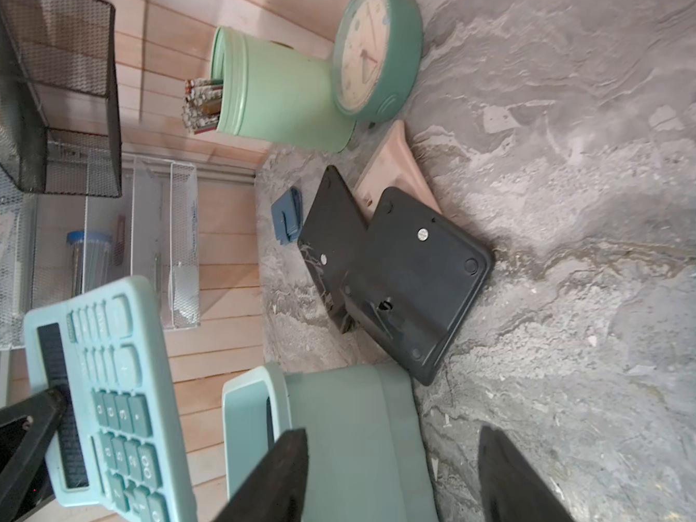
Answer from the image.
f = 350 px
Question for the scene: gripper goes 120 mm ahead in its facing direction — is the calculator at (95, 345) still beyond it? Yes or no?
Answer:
no
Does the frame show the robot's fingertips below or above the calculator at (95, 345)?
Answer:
The robot's fingertips appear below the calculator at (95, 345) in the frame.
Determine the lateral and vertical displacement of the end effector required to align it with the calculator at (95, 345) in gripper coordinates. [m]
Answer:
To center the calculator at (95, 345) on the tool axis, the gripper moves 0.158 m left and 0.036 m down.
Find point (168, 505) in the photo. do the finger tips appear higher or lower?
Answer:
In the photo, the finger tips appear higher than point (168, 505).
